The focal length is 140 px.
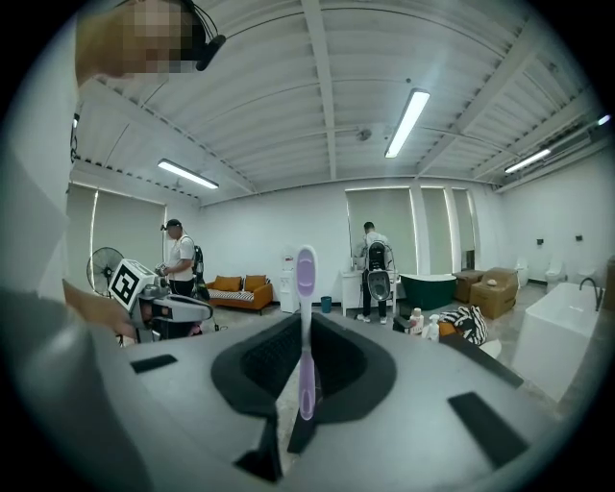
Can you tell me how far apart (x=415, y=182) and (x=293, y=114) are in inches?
115.07

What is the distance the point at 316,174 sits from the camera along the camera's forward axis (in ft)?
9.42

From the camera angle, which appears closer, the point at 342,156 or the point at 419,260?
the point at 342,156

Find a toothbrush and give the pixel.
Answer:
(306,317)

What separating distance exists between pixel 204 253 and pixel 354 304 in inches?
153.52

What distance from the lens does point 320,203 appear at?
3054 millimetres

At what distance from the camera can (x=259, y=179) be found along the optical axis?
292.0 cm

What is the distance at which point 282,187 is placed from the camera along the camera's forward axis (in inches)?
118.90

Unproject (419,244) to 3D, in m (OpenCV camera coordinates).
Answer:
(2.401, 0.003, 2.646)

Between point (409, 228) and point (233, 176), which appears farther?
point (409, 228)

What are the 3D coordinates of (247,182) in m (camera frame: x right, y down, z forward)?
(-1.299, -1.356, 2.877)

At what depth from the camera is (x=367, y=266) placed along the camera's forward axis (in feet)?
6.78

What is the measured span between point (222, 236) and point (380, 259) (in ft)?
11.70

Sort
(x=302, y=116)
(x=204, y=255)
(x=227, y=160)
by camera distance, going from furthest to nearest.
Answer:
(x=204, y=255) → (x=227, y=160) → (x=302, y=116)

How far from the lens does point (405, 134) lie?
1.25 metres

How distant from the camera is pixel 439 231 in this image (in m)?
2.60

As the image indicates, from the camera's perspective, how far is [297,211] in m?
3.12

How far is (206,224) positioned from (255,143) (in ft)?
9.28
